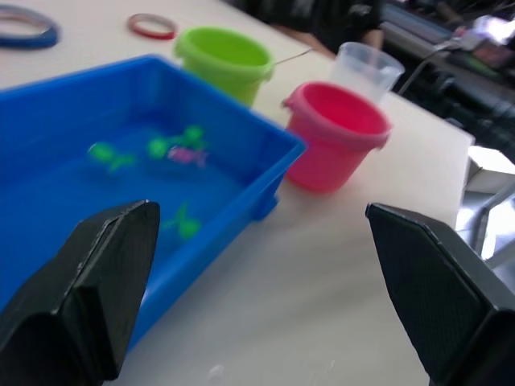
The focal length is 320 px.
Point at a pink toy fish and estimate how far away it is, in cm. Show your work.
Location: (179, 154)
Edges: (168, 152), (205, 159)
Size in pixels = sqrt((205 - 168)^2 + (159 - 152)^2) = 38 px
Actual size: about 3.7 cm
Distance = focal length * actual size / size in pixels = 320 * 3.7 / 38 = 31.2 cm
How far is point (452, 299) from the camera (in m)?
0.061
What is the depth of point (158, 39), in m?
0.536
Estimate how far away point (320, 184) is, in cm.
36.0
